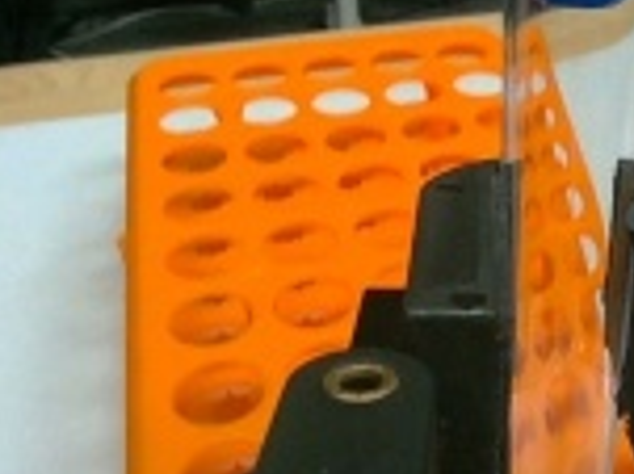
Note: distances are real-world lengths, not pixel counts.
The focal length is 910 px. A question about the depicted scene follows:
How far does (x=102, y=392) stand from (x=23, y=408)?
2.0 centimetres

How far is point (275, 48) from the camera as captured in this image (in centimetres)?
31.3

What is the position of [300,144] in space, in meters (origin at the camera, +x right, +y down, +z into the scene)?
(-0.004, -0.027, 0.267)

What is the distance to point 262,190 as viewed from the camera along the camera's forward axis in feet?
0.818

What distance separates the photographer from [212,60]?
308 mm

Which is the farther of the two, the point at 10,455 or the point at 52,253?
the point at 52,253

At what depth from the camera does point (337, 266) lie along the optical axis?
0.720ft

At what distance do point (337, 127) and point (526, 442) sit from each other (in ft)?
0.623

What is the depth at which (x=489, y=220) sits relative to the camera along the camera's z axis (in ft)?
0.281

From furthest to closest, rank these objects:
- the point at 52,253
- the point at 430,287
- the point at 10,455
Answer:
the point at 52,253 → the point at 10,455 → the point at 430,287

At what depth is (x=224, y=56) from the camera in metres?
0.309

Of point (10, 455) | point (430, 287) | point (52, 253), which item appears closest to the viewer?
point (430, 287)

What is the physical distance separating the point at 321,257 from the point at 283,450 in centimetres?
16.0

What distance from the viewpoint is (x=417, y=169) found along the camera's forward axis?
0.250m

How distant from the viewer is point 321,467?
0.063 m

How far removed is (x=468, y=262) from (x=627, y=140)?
0.018 m

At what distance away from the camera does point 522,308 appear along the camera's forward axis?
0.269 feet

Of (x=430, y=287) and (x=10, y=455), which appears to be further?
(x=10, y=455)

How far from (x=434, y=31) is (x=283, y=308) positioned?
5.74 inches

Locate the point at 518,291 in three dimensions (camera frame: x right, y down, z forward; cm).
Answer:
(1.8, 0.5, 8.1)

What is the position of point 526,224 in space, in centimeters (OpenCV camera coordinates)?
(1.8, -0.1, 7.8)

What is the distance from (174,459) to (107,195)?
174 mm
